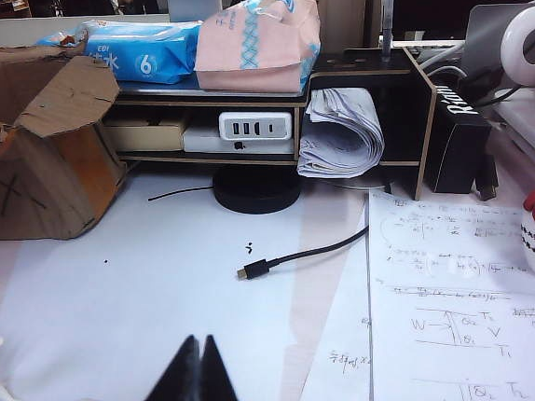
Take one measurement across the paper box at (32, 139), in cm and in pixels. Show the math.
Real span ≈ 18.8 cm
Opposite edges: (32, 48), (32, 238)
Span in the image = 238 - 48 = 190 px
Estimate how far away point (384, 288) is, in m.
0.334
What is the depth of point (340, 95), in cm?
44.3
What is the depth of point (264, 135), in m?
0.448
